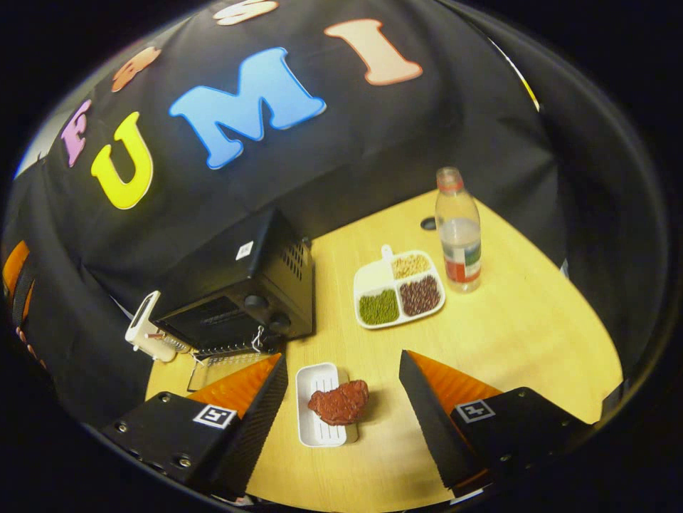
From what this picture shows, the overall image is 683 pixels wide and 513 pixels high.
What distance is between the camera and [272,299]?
327 mm

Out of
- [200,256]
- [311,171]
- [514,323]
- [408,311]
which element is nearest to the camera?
[514,323]

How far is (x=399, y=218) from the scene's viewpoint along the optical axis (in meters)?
0.567

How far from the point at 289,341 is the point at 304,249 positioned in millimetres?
238

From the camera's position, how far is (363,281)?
1.409 ft

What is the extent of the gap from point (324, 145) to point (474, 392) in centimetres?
58.1

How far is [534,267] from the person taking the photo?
29.0 cm

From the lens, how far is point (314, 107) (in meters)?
0.440

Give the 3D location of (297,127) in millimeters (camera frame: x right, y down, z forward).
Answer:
(-104, -354, 467)

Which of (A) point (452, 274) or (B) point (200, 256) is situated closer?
(A) point (452, 274)

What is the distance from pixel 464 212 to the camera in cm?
24.3

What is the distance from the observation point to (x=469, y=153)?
0.516 meters

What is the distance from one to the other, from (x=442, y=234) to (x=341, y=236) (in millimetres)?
358

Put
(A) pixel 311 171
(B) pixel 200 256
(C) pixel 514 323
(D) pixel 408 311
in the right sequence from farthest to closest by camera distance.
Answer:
(A) pixel 311 171 → (B) pixel 200 256 → (D) pixel 408 311 → (C) pixel 514 323

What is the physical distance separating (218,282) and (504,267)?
0.474 metres

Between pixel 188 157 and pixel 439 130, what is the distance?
2.208ft

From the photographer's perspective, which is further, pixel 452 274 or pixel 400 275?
pixel 400 275

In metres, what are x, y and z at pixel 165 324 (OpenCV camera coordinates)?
(-0.368, 0.158, 0.352)

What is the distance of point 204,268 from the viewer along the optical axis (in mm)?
381

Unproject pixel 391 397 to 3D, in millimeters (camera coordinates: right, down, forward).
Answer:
(69, 216, 251)

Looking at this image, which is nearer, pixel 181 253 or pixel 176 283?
pixel 176 283

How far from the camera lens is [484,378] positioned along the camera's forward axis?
211 millimetres

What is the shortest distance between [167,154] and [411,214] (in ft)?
2.289
